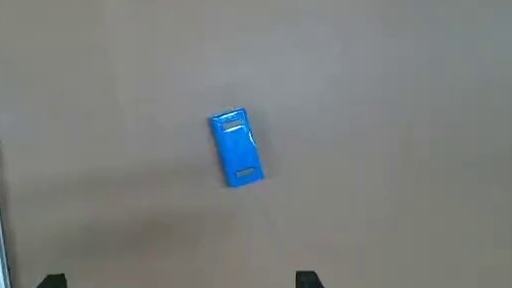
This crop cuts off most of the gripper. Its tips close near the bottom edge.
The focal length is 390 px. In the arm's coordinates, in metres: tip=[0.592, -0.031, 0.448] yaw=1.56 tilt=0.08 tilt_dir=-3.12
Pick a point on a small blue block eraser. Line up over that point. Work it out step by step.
Small blue block eraser: at (230, 126)
Spot straight below the gripper: (202, 164)
Offset right in the picture ~ 0.040 m
Offset up in the picture ~ 0.058 m
Picture right, in the arm's axes = (cos(yaw), sin(yaw)) = (cos(1.56), sin(1.56)) = (0.011, 1.000)
Picture up, in the arm's axes = (-sin(yaw), cos(yaw)) = (-1.000, 0.011)
Move = offset right * picture right + offset up * picture up = 0.040 * (0.011, 1.000) + 0.058 * (-1.000, 0.011) = (-0.058, 0.041) m
Goal = tip + move = (0.592, -0.031) + (-0.058, 0.041) = (0.534, 0.010) m
Distance to move = sqrt((-0.058)**2 + 0.041**2) = 0.071 m
Lined up to begin with (within 0.02 m)? 0.071 >= 0.02, so no
